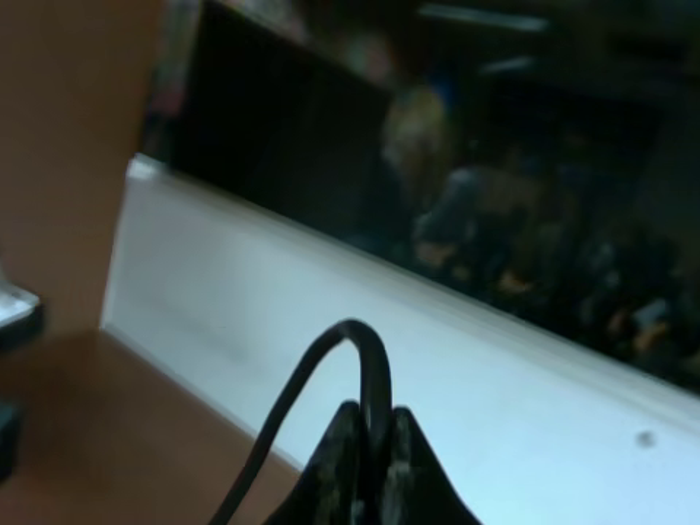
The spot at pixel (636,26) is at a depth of 27.7 in.
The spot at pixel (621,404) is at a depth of 22.6 in.
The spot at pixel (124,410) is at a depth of 34.4 in.
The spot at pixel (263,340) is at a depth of 34.6 in.
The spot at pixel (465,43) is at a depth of 33.4 in.
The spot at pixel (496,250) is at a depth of 31.2 in.
